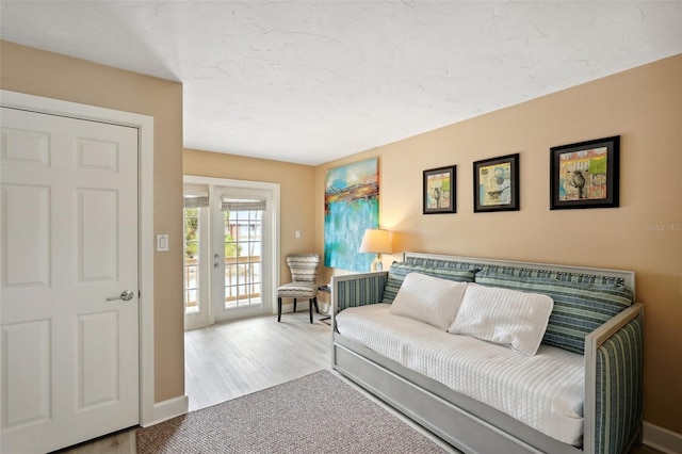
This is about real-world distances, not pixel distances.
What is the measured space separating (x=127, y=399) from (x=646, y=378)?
10.9 feet

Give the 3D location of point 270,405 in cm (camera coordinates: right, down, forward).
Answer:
(-53, 133, 241)

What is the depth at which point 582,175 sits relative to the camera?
90.2 inches

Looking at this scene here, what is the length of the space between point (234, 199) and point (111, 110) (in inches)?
100

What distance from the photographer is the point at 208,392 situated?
261cm

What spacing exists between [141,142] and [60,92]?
0.47m

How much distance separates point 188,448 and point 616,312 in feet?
8.72

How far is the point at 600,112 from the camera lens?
7.25 feet

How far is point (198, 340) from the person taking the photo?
3.75 m

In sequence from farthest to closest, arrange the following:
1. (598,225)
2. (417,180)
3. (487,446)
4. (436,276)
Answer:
(417,180) > (436,276) > (598,225) > (487,446)

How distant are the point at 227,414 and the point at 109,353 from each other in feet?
2.89

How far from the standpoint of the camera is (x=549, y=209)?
247cm

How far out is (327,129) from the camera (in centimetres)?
336

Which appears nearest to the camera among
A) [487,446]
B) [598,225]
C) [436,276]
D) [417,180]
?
[487,446]

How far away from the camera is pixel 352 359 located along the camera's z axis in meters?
2.79

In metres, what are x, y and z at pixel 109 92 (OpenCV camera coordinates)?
(-1.47, -0.86, 2.07)

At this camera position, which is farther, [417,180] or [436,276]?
[417,180]

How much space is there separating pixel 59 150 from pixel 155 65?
763mm

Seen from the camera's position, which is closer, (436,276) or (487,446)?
(487,446)

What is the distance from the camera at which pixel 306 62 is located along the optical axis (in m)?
2.02

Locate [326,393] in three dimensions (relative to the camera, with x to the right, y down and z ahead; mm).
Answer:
(-114, 1327, 2586)

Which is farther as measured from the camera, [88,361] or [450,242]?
[450,242]

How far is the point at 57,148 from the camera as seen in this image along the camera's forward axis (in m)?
1.90
